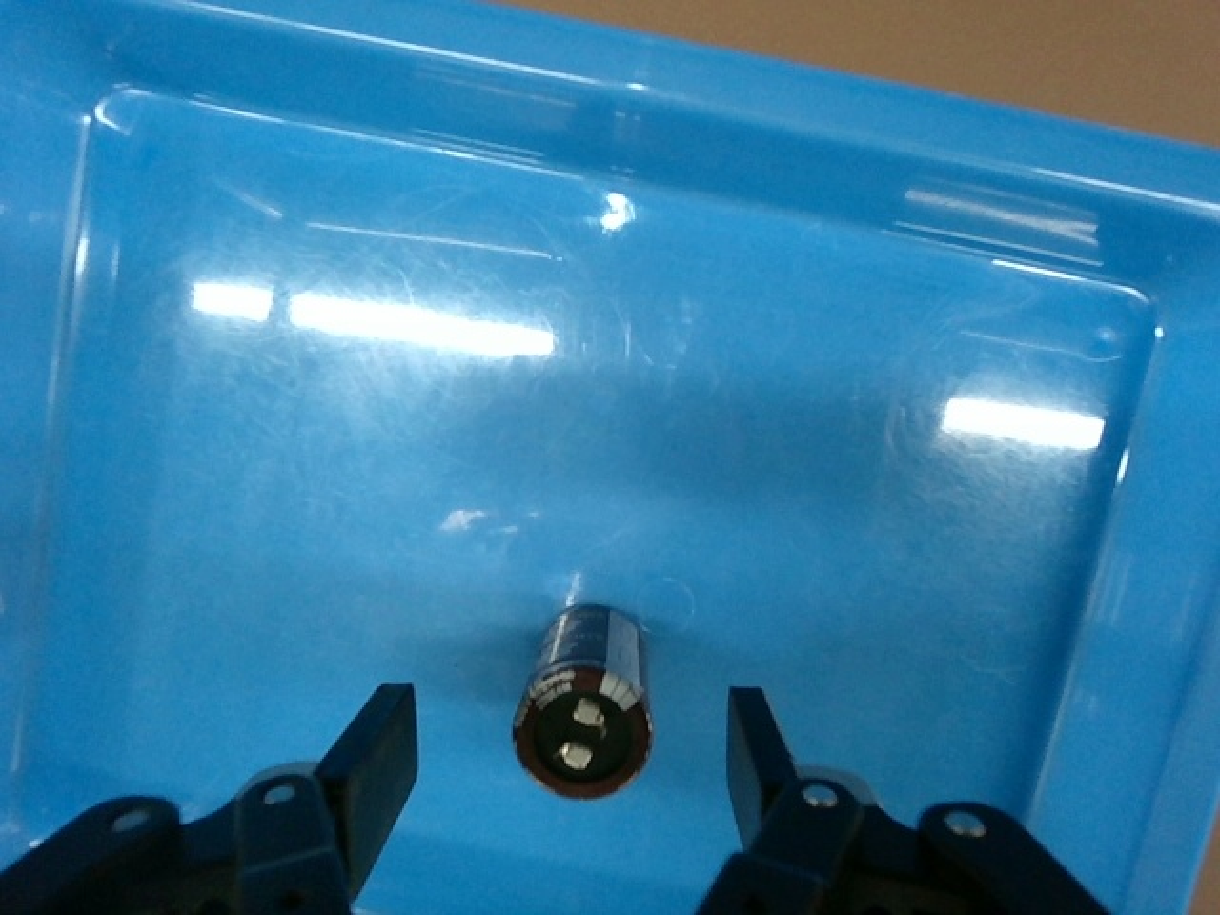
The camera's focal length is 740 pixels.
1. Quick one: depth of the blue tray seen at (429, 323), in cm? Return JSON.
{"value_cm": 19.5}
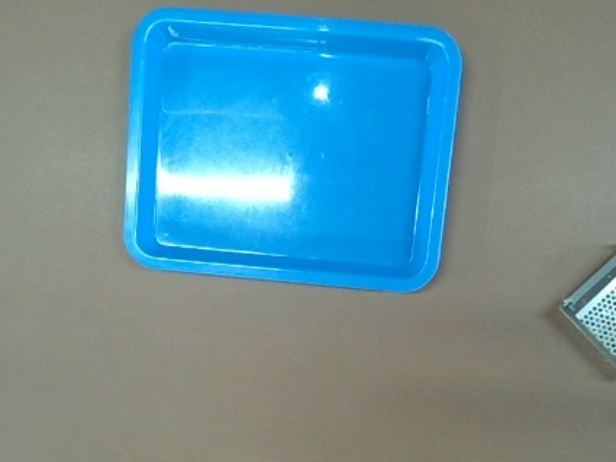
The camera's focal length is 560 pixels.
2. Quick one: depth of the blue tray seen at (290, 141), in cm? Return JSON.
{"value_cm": 59.9}
